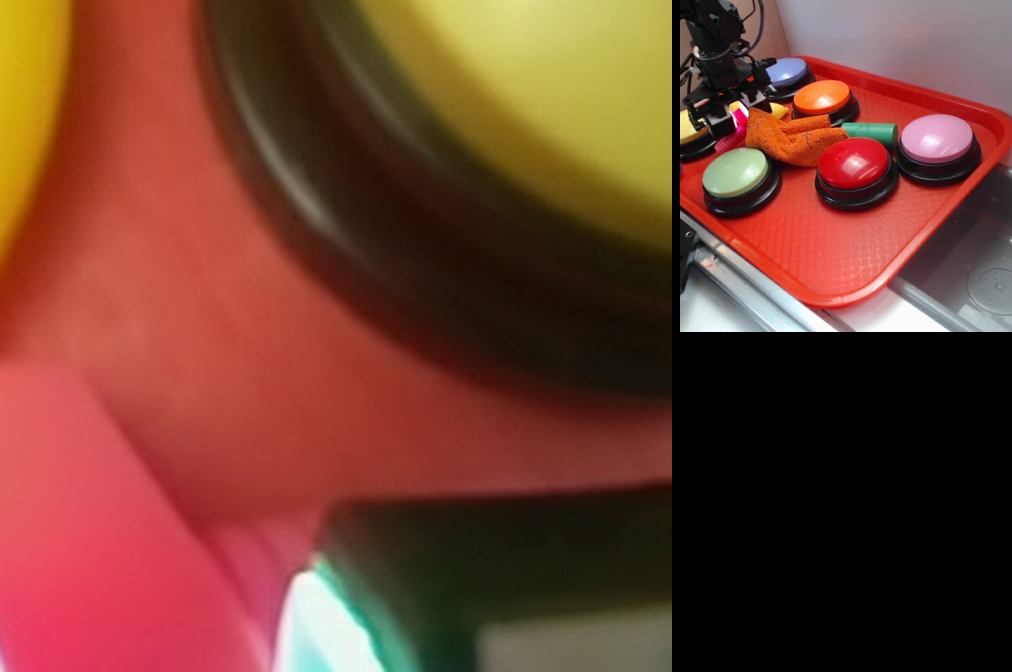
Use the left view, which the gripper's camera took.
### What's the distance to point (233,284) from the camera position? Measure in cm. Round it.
around 10 cm

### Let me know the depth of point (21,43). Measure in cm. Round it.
around 8 cm

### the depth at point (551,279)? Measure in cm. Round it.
around 8 cm

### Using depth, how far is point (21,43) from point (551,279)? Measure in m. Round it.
around 0.05 m

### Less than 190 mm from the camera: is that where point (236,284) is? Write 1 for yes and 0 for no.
1

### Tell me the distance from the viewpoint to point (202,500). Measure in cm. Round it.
around 9 cm

